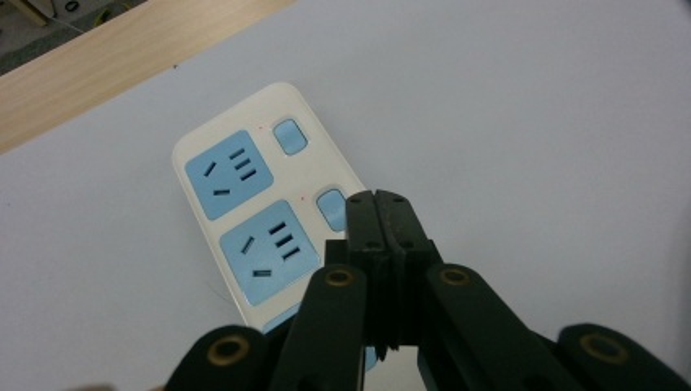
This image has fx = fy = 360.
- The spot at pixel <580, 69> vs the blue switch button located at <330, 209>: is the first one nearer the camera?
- No.
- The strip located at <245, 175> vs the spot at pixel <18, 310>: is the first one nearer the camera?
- Yes.
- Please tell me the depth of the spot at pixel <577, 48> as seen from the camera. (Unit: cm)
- 19.2 cm.
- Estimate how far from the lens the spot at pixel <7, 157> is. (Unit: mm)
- 221 mm.
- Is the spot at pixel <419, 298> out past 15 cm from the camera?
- No.
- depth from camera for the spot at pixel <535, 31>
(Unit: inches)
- 7.8 in.
